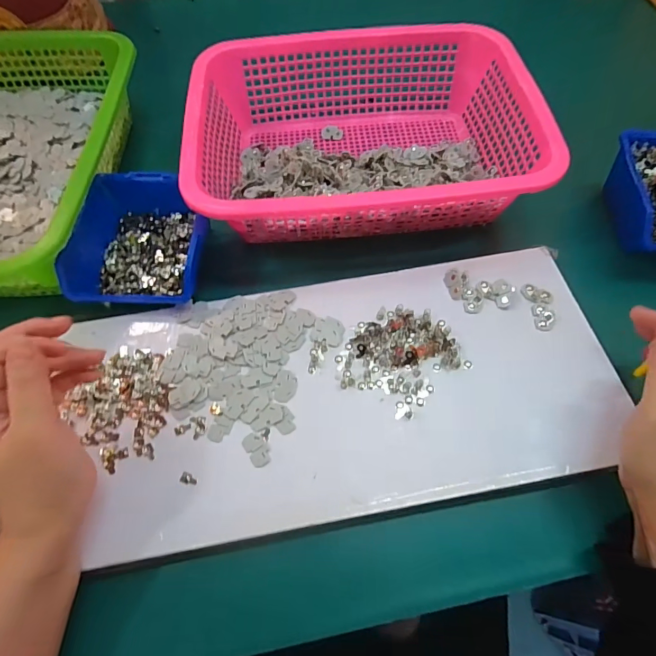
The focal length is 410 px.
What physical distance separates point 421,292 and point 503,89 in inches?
9.98

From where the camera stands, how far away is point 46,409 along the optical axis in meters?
0.239

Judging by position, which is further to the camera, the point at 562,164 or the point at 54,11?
the point at 54,11

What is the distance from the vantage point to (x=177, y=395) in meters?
0.340

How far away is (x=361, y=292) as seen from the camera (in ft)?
1.269

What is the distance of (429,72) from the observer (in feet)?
1.624

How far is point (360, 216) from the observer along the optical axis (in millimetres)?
385

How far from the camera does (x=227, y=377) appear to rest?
0.348m

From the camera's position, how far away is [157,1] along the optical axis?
667 millimetres

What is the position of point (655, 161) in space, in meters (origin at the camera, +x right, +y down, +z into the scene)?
(0.319, -0.162, 0.399)

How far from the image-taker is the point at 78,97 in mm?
503

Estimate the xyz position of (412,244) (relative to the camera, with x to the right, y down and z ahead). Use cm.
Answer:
(9.7, -9.5, 46.8)

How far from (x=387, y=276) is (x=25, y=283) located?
341mm

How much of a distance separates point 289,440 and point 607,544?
240mm

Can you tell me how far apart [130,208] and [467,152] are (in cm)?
38.2

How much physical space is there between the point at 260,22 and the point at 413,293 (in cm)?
67.7

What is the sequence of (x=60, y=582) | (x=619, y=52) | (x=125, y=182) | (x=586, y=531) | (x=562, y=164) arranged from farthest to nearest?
1. (x=619, y=52)
2. (x=125, y=182)
3. (x=562, y=164)
4. (x=586, y=531)
5. (x=60, y=582)

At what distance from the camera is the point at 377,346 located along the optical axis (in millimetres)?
356

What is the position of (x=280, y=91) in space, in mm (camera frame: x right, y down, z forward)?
(-58, -288, 500)

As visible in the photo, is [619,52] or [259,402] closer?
[259,402]

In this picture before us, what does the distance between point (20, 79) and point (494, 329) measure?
64.1 cm

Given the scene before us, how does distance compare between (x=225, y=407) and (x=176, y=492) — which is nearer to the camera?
(x=176, y=492)

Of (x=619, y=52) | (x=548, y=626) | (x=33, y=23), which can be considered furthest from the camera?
(x=548, y=626)
